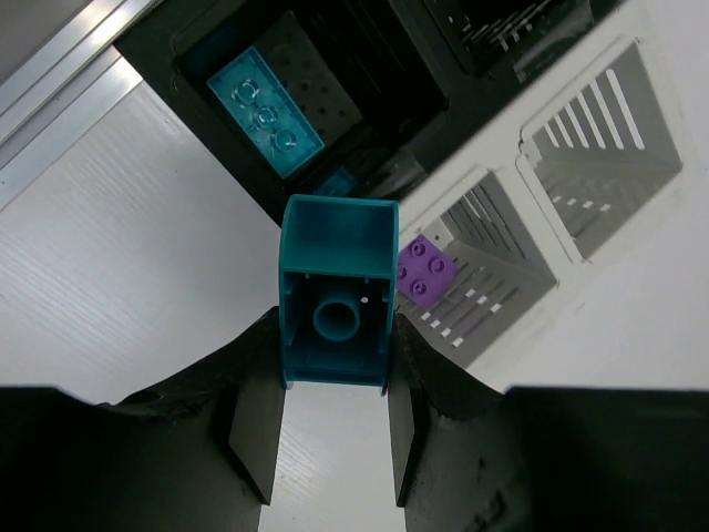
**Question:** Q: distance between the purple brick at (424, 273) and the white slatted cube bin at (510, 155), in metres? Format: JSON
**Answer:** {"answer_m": 0.079}

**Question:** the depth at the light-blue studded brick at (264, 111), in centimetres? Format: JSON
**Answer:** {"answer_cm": 23.7}

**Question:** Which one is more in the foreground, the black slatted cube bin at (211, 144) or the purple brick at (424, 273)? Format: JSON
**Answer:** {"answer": "black slatted cube bin"}

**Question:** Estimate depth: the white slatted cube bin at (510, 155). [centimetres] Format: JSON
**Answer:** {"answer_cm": 19.2}

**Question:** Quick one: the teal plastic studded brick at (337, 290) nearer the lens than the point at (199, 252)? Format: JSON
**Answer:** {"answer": true}

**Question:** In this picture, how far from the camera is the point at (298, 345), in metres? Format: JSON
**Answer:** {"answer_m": 0.139}

